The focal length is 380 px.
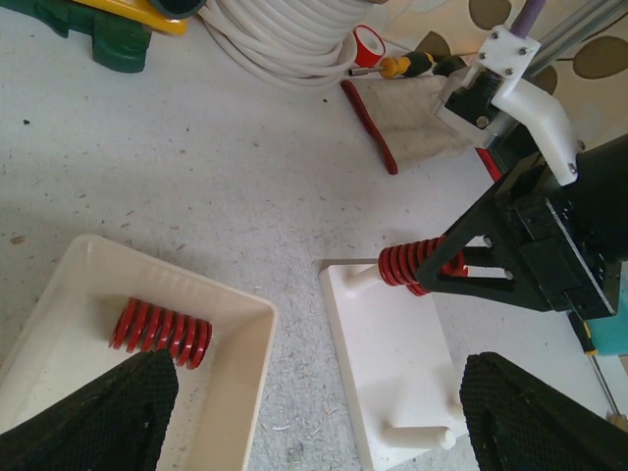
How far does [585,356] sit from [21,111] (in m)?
0.683

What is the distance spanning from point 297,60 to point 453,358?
33.8 cm

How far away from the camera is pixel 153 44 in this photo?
333 millimetres

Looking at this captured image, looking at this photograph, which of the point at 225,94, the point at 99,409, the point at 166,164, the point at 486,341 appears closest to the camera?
the point at 99,409

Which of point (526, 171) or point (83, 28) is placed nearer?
point (526, 171)

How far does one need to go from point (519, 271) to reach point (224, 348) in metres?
0.181

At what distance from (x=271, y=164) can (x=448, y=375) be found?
0.252 m

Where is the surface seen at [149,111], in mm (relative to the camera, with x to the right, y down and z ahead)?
(-137, -103, 305)

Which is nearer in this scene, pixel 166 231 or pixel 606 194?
pixel 606 194

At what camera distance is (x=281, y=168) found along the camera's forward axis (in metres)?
0.358

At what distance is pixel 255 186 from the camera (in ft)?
1.096

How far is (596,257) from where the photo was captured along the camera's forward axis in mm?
176

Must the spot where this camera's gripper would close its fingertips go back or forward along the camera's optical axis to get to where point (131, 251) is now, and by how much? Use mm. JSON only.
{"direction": "forward", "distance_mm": 91}

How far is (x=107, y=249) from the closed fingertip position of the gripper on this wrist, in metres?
0.138

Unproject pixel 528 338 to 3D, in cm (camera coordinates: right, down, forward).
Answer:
(25.8, 12.1, 47.1)

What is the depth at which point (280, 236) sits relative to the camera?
32.8 cm

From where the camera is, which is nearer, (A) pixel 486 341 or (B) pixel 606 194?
(B) pixel 606 194

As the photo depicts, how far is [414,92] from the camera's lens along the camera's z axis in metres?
0.527

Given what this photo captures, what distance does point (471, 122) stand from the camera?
18.6 cm

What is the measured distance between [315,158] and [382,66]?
0.716 ft

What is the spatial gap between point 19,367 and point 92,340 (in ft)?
0.189

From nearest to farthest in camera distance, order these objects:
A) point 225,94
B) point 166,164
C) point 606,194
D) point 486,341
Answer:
point 606,194 < point 166,164 < point 225,94 < point 486,341

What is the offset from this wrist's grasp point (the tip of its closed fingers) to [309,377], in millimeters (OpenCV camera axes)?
(-9, 71, 197)

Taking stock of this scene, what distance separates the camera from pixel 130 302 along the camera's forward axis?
0.217m

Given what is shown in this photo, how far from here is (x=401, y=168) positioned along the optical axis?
1.466 feet

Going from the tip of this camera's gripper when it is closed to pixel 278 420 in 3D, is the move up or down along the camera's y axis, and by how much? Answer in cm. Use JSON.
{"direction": "down", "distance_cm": 9.3}

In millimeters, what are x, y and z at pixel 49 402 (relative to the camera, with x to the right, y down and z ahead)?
(-142, 85, 199)
